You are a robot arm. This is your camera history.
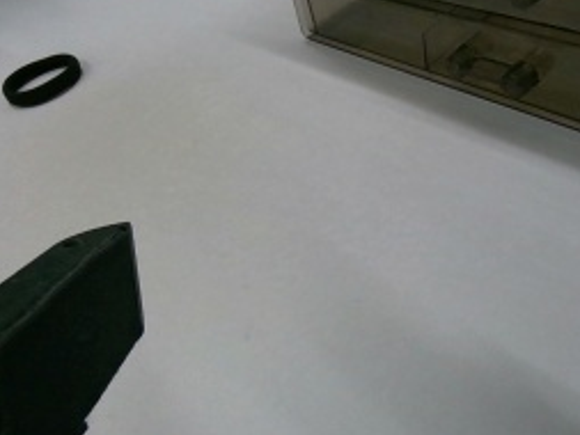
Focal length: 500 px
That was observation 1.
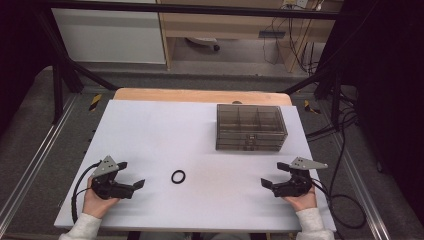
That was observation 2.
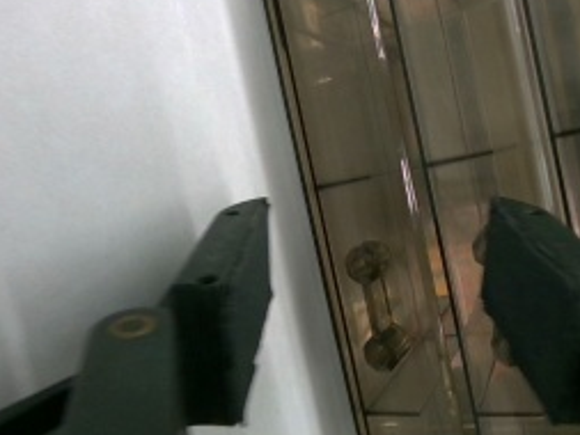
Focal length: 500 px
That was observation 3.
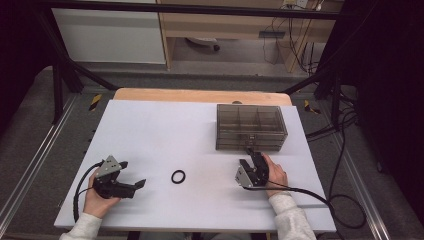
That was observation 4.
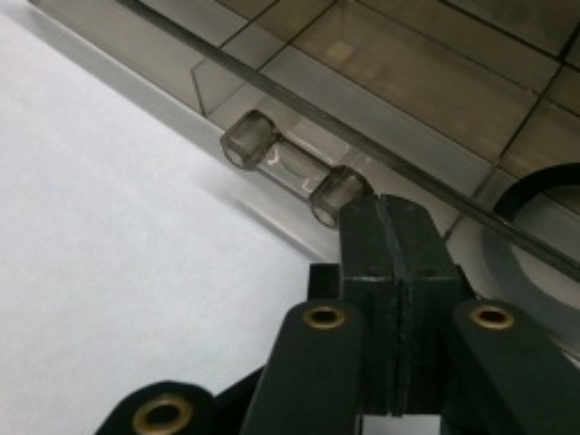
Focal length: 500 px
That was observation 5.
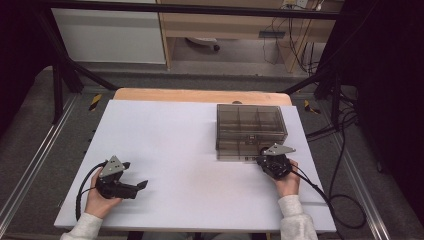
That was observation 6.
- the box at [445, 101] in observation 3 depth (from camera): 12.8 centimeters
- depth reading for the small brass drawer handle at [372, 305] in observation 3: 14.3 centimeters
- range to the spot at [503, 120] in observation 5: 13.6 centimeters
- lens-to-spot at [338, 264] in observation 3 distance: 14.9 centimeters
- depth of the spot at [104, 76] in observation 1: 30.2 centimeters
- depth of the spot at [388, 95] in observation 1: 21.8 centimeters
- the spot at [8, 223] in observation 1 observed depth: 23.3 centimeters
